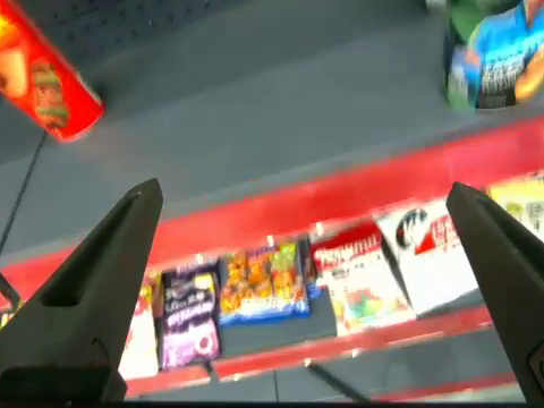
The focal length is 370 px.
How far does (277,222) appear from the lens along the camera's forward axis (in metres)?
0.283

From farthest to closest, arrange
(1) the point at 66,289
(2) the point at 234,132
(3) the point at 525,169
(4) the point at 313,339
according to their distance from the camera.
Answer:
1. (4) the point at 313,339
2. (2) the point at 234,132
3. (3) the point at 525,169
4. (1) the point at 66,289

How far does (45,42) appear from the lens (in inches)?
13.81

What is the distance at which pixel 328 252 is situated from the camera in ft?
2.088

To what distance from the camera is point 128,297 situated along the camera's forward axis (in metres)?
0.097

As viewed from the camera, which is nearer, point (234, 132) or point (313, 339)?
point (234, 132)

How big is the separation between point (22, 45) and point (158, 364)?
0.545m

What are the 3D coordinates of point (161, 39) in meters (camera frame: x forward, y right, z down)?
(0.469, -0.137, -0.205)

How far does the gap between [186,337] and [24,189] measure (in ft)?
1.287

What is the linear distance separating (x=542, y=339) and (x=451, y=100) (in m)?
0.216

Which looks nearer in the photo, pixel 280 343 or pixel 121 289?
pixel 121 289

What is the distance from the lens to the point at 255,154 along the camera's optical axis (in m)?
0.296

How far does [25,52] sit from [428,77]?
34.8cm

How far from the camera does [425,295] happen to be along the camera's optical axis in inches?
22.73

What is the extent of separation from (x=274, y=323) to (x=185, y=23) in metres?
0.475

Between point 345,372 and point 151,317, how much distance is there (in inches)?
20.02

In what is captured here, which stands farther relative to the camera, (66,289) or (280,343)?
(280,343)

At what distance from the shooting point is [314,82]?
1.071 feet

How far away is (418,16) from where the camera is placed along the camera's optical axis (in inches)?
13.04

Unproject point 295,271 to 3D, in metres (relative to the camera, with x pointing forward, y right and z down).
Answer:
(0.652, 0.042, 0.120)

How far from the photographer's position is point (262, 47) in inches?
15.22

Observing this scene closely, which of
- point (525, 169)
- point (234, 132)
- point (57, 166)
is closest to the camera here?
point (525, 169)

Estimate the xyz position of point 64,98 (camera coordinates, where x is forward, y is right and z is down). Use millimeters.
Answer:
(374, -206, -105)
